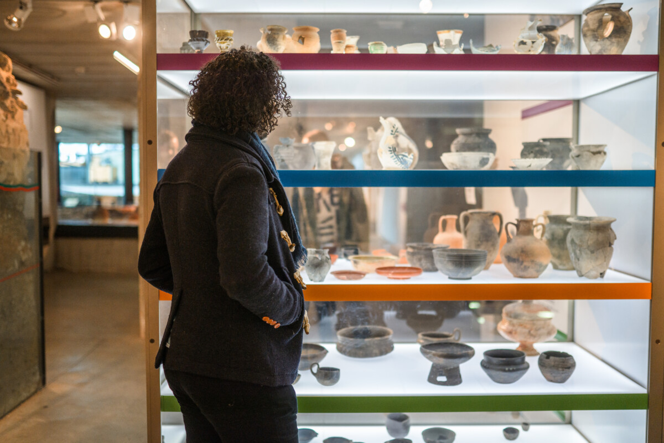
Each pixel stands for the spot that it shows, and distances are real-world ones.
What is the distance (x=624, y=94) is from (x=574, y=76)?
0.26m

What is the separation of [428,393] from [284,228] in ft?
3.46

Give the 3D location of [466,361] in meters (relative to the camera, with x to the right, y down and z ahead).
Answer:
(0.61, 0.64, 2.18)

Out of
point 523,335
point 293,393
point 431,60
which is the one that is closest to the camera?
point 293,393

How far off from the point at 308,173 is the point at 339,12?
0.99 meters

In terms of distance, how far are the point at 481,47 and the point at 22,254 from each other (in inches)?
124

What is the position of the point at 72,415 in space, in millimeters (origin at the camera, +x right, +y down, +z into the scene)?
(-1676, 1250, 3088)

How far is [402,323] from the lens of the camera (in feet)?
8.36

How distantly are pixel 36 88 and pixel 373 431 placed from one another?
826 centimetres

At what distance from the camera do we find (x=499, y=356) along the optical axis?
7.34 feet

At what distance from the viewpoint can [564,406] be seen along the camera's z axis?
1961 millimetres

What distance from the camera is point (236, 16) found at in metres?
2.37

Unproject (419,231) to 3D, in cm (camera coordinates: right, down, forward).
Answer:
(46, 5, 252)

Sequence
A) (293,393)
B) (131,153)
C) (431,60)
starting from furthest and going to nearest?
(131,153) → (431,60) → (293,393)

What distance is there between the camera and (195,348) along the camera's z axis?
1.22 m

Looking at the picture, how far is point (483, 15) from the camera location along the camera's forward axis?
2410 millimetres

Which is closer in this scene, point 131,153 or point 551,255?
point 551,255

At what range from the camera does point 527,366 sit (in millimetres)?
2074

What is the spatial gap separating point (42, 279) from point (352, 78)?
2.83 m

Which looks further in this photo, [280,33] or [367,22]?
[367,22]

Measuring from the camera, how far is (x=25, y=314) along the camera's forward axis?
3.27 m

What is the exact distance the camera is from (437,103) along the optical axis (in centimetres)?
249

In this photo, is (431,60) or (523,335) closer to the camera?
(431,60)
